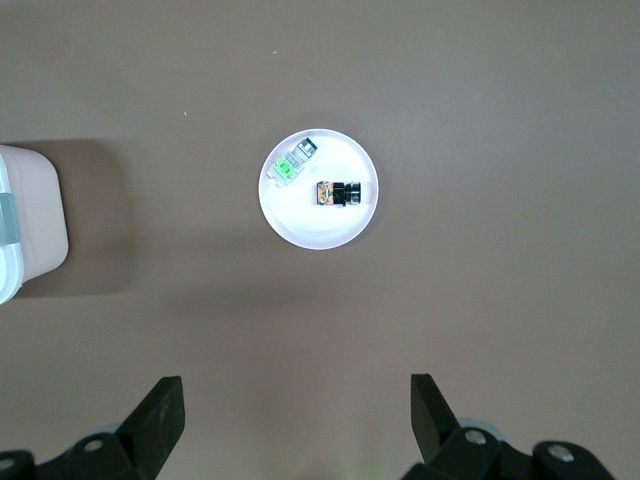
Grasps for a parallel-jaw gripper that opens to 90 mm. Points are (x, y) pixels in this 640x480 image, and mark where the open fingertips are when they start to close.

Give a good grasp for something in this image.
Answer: [[316, 177], [323, 209]]

